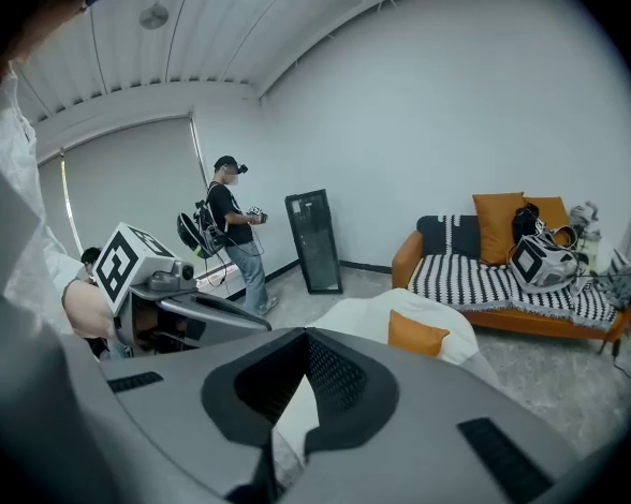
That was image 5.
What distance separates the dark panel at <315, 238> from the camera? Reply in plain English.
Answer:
It's roughly 5.0 feet from the lens.
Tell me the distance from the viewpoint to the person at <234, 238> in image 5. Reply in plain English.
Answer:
Roughly 4.2 feet.
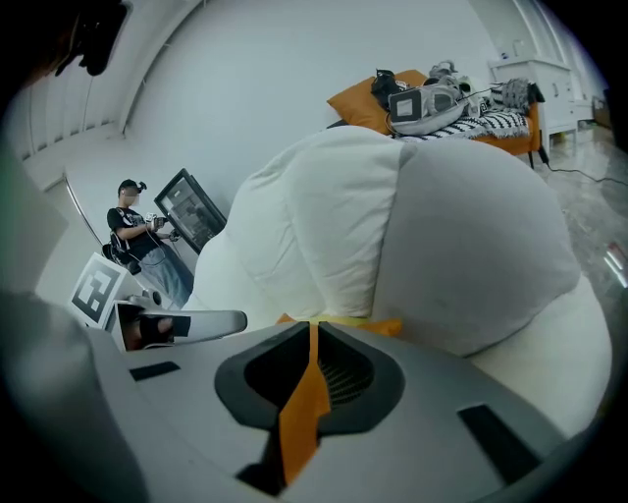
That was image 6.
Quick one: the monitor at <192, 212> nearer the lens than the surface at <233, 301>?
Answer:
no
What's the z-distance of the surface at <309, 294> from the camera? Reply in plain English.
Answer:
The depth is 1.1 feet.
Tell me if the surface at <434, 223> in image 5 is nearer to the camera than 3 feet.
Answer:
no
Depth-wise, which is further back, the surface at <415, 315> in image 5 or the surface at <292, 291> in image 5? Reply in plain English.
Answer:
I'd go with the surface at <292, 291> in image 5.
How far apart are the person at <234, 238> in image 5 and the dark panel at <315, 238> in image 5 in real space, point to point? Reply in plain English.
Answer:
They're about 2.4 feet apart.
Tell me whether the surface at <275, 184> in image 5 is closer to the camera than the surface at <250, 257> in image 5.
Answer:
no
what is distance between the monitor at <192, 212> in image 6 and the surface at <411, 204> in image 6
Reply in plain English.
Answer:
Approximately 4.6 feet.
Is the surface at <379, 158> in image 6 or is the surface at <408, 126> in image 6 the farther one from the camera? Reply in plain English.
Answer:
The surface at <408, 126> in image 6 is the more distant one.
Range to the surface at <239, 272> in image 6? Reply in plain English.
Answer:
Its depth is about 1.2 feet.
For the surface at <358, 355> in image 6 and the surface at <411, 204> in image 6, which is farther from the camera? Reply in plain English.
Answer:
the surface at <411, 204> in image 6
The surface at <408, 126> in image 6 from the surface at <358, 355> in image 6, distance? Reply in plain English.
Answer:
About 3.0 feet apart.
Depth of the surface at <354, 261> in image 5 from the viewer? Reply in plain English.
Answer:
6.7 feet, roughly.
